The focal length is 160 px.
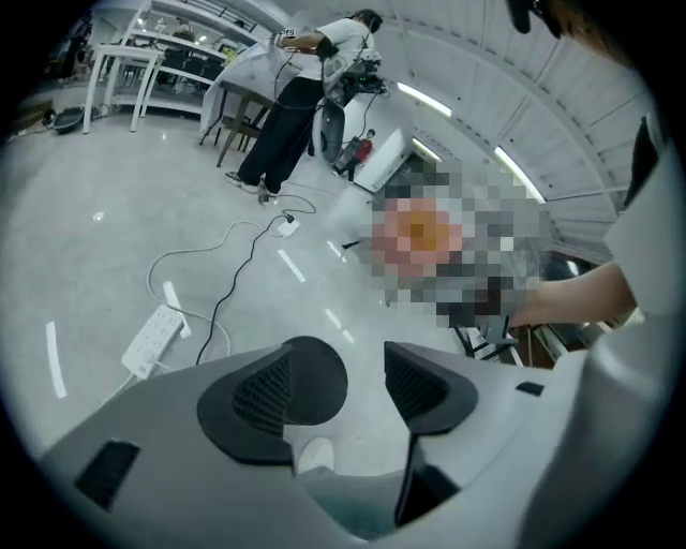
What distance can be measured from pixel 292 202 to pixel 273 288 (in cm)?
99.6

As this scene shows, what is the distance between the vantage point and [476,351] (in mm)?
1556

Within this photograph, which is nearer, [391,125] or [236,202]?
[236,202]

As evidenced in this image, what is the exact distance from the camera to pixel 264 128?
0.82 metres

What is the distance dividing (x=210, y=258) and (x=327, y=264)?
0.69 metres

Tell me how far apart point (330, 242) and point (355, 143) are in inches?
194.39

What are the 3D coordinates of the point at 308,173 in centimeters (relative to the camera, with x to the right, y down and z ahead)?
(-56.0, -163.2, 249.2)

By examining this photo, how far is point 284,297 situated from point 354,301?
0.46 m

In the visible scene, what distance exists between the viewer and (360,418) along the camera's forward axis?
20.46 inches

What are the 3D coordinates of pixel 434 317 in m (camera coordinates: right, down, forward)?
(1.113, 0.584, 1.730)

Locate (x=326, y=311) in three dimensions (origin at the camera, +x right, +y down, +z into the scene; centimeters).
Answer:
(-7.6, 21.9, 81.3)

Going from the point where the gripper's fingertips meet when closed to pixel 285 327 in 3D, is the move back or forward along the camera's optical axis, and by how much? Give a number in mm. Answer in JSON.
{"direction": "forward", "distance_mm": 509}

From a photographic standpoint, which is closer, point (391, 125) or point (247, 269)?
point (247, 269)

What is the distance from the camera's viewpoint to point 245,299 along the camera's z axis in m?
0.58

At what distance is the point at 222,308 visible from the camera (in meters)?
0.50

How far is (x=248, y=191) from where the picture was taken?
1.05 m

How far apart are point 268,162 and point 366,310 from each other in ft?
4.08

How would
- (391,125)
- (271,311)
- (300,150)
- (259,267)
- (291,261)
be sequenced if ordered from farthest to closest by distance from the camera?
(391,125) → (300,150) → (291,261) → (259,267) → (271,311)

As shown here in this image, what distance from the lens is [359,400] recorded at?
0.58m

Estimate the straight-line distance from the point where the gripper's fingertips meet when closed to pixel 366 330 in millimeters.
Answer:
855

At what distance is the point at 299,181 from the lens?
1915mm

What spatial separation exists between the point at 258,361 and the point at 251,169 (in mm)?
1348

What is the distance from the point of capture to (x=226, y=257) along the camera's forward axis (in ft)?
2.10

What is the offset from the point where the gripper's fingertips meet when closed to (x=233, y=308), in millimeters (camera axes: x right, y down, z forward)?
(-409, 93, 419)

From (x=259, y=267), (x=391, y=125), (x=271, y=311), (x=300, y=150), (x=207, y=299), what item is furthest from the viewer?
(x=391, y=125)

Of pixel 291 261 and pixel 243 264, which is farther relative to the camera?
pixel 291 261

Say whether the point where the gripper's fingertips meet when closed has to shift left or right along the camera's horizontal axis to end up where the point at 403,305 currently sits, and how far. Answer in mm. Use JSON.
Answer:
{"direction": "right", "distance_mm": 568}
